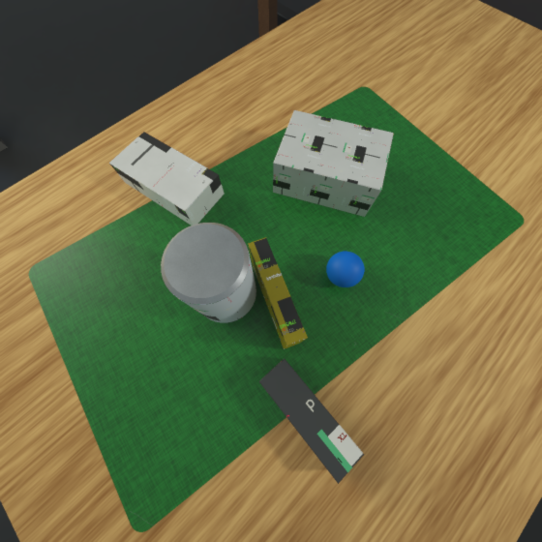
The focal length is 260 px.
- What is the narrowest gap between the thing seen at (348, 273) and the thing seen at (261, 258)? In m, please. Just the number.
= 0.059
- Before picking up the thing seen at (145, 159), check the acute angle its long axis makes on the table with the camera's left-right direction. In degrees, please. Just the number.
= 34
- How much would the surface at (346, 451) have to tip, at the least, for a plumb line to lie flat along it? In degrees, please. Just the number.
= 90
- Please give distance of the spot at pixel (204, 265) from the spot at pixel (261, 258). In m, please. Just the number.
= 0.064
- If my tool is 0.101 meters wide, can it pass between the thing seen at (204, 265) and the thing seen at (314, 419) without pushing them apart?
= no
